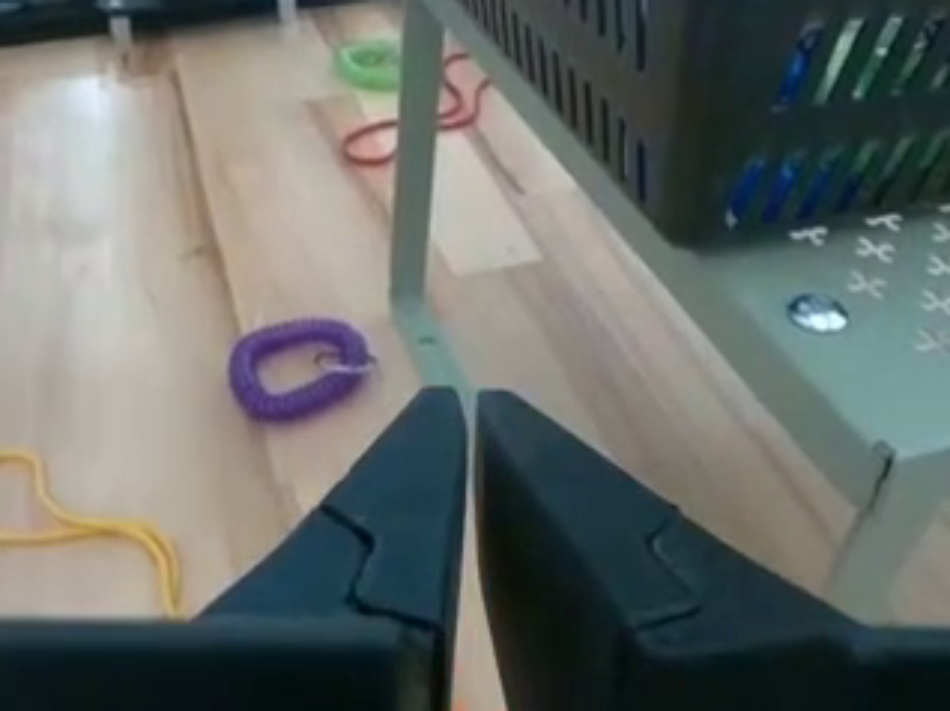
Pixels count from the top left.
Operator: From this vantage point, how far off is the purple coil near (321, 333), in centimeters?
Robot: It's about 38 centimeters away.
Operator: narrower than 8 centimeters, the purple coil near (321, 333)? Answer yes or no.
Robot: yes
